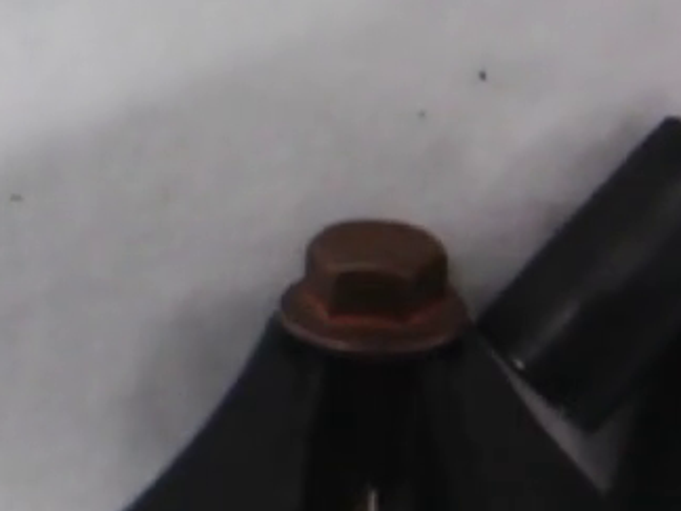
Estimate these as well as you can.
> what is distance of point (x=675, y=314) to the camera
11.3 cm
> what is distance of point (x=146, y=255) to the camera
11.7 cm
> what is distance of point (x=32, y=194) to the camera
11.2 cm
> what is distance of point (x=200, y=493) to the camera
8.2 cm
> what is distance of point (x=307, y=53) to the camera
11.3 cm
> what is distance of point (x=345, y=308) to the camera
10.7 cm
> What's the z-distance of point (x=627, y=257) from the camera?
10.9 cm
